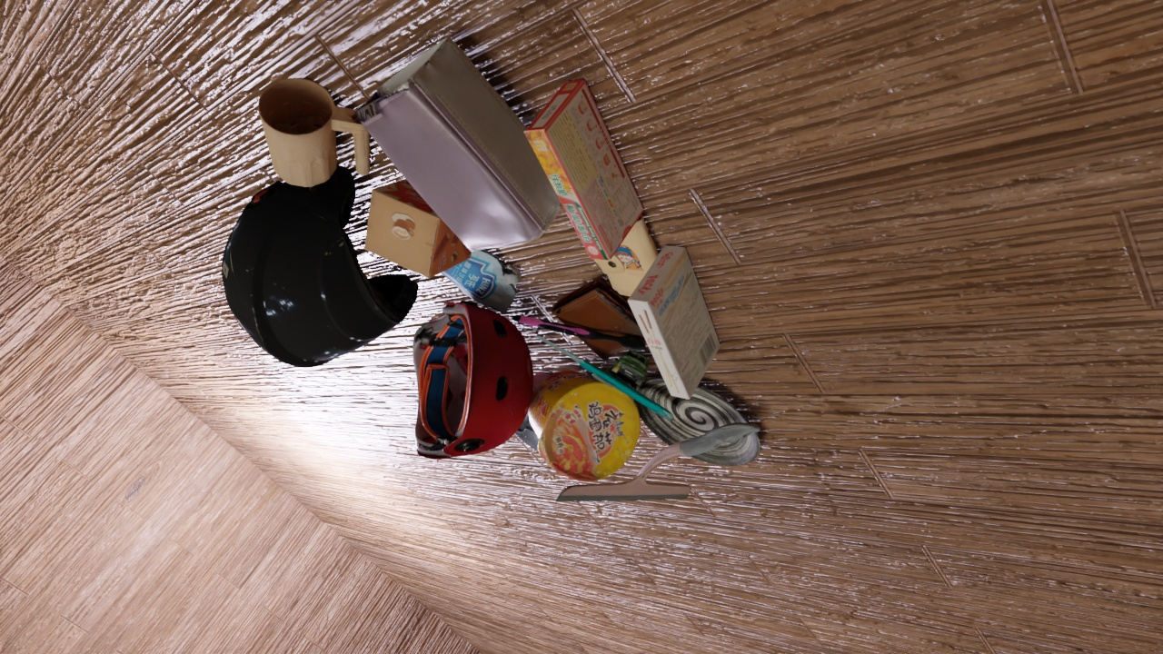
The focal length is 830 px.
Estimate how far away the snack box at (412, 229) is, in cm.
97.4
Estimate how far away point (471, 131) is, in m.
0.800
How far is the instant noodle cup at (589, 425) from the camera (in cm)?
112.9
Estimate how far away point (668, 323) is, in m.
0.885
